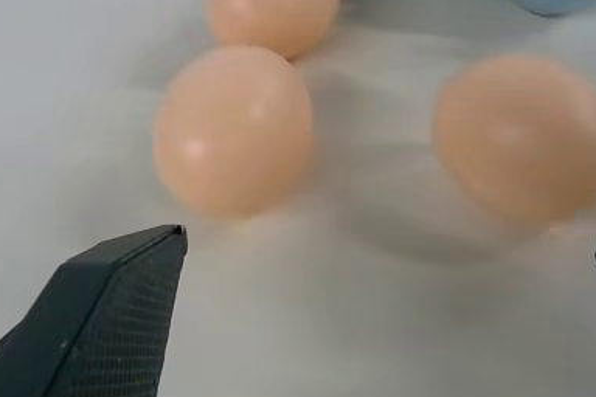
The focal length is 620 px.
width of the tan egg at column 235, row 117 in scene: 4 cm
depth at the tan egg at column 235, row 117: 15 cm
